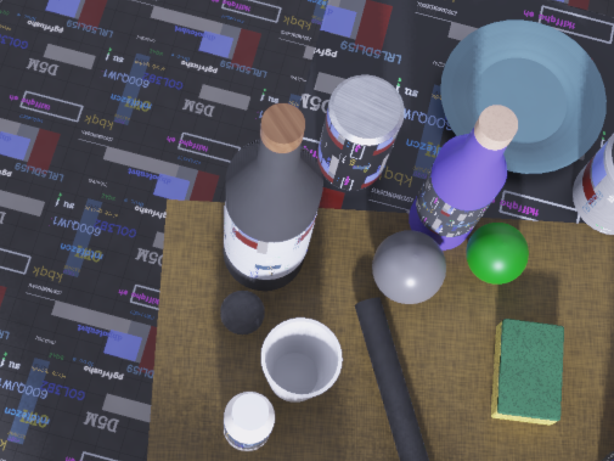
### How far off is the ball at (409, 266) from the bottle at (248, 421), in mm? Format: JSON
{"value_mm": 198}

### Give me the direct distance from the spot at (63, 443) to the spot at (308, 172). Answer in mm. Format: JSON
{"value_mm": 1187}

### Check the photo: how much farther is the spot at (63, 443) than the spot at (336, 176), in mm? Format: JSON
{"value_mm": 834}

